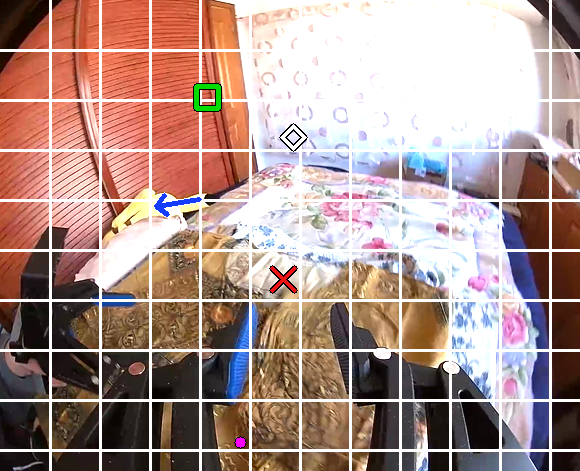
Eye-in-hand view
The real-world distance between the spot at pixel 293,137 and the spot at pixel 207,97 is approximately 1060 millimeters.
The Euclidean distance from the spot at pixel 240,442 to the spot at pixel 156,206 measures 802 millimeters.
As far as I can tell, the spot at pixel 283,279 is 314 millimeters from the camera.
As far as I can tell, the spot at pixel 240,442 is 145 millimeters from the camera.
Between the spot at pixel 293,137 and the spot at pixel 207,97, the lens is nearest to the spot at pixel 207,97.
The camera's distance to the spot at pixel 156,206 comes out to 755 millimeters.
